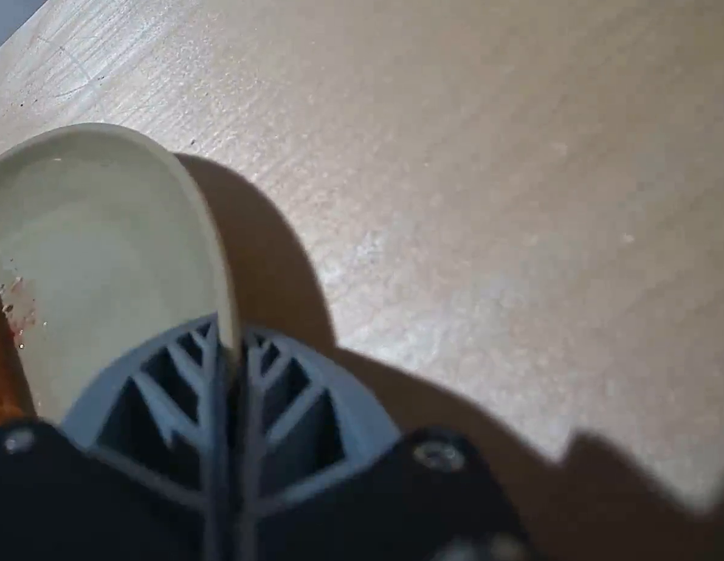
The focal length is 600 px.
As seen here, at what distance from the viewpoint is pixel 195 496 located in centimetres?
7.4

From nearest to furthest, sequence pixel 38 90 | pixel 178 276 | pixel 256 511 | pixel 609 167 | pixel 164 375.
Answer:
pixel 256 511
pixel 164 375
pixel 609 167
pixel 178 276
pixel 38 90

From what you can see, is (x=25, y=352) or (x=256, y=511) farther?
(x=25, y=352)

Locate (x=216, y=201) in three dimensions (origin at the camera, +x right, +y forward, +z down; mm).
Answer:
(-38, 155, -20)

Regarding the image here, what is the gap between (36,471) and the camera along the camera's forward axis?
6.8cm

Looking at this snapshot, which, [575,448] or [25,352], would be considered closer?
[575,448]

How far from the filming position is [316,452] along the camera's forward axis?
85mm

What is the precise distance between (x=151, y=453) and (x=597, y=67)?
0.11m

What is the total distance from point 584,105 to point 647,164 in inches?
0.72

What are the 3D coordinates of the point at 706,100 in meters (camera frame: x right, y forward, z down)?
(0.064, 0.109, -0.031)

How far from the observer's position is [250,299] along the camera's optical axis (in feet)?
0.45

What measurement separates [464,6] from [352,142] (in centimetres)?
4.5

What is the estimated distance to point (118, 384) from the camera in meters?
0.09

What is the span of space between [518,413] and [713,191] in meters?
0.05

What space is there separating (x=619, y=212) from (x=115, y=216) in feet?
0.39

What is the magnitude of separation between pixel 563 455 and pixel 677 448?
1.7 cm

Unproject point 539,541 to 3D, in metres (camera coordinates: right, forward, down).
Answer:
(0.027, 0.095, 0.039)

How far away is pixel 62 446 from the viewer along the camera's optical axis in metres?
0.07

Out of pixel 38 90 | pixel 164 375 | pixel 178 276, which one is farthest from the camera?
pixel 38 90

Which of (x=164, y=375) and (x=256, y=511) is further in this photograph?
(x=164, y=375)

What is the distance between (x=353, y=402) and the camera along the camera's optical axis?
8.7 centimetres

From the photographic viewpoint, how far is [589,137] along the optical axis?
11.7 centimetres

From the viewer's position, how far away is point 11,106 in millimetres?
258
